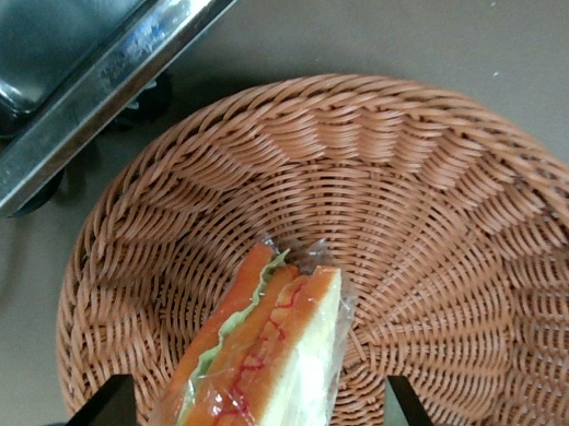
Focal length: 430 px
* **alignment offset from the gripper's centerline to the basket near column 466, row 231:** Right 4.3 in / up 1.9 in.
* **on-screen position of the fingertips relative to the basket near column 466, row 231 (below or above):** Below.
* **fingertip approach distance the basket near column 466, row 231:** 3.3 in.
